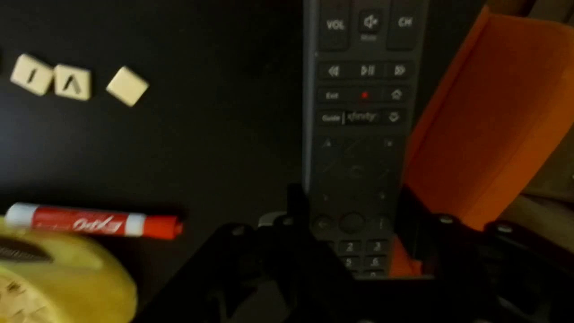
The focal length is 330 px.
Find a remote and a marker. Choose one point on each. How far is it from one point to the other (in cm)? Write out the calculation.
Remote: at (360, 139), depth ≈ 14.4 cm
Marker: at (107, 224), depth ≈ 25.7 cm
Gap across the image ≈ 18.2 cm
Depth gap = 25.7 - 14.4 = 11.3 cm
Straight-line distance = sqrt(gap across the image^2 + depth gap^2) = sqrt(18.2^2 + 11.3^2) = 21.4 cm
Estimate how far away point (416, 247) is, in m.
0.137
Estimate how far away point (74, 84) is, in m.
0.215
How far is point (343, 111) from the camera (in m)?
0.139
